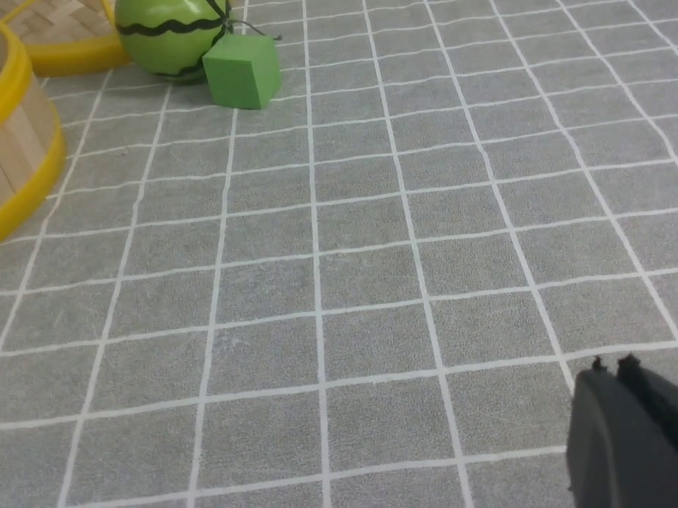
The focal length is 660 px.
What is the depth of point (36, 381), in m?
0.283
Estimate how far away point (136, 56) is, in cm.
43.2
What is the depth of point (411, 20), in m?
0.501
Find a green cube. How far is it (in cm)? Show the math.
Position in the image: (241, 59)
Opposite edges: (205, 71), (280, 71)
Span in pixels = 280 - 205 = 75 px
Physical span ≈ 4.9 cm
Distance from the camera = focal length * physical span / span in pixels = 660 * 4.9 / 75 = 43.1 cm
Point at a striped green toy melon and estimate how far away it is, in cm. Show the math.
Position in the image: (170, 16)
Opposite edges: (118, 33), (224, 33)
Span in pixels = 224 - 118 = 106 px
Physical span ≈ 6.7 cm
Distance from the camera = focal length * physical span / span in pixels = 660 * 6.7 / 106 = 41.7 cm
